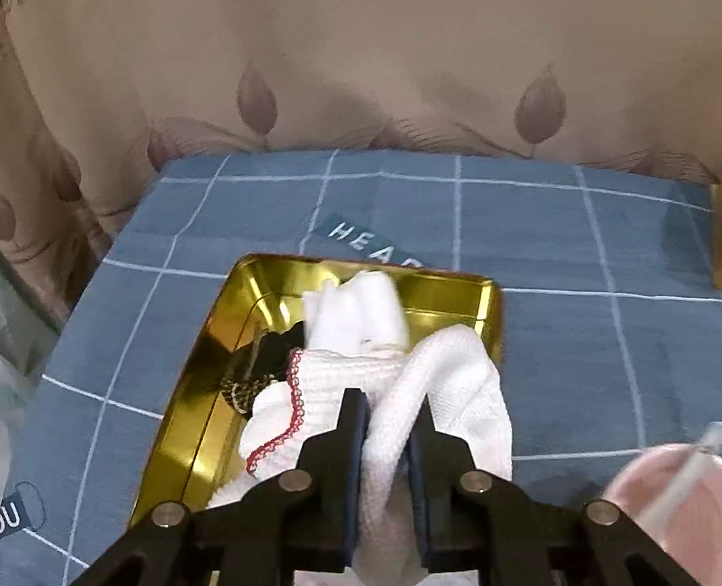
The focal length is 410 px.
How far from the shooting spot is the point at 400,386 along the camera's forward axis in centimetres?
10.8

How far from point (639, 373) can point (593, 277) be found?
87 mm

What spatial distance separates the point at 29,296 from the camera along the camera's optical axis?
0.548 meters

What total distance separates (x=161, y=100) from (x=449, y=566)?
486 mm

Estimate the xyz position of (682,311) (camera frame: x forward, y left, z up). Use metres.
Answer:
(0.259, -0.259, -0.016)

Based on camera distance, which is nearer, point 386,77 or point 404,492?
point 404,492

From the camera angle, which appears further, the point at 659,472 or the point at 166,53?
the point at 166,53

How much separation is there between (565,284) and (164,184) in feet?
1.345

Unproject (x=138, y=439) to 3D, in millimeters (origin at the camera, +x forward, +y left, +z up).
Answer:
(247, 158, -103)

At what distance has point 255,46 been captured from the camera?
0.325m

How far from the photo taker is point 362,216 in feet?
1.151

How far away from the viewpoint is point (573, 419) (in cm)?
22.7

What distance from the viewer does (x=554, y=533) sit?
0.209 ft

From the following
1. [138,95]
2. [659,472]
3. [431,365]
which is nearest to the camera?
[431,365]

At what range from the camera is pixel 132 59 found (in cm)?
33.8

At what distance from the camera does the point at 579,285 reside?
0.286m

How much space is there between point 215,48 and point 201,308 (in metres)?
0.248

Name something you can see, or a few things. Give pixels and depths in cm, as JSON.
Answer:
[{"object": "white grid", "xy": [593, 257], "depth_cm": 30.1}, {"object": "white knitted cloth", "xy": [458, 398], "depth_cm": 11.9}, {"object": "gold tray", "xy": [203, 364], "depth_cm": 24.1}]
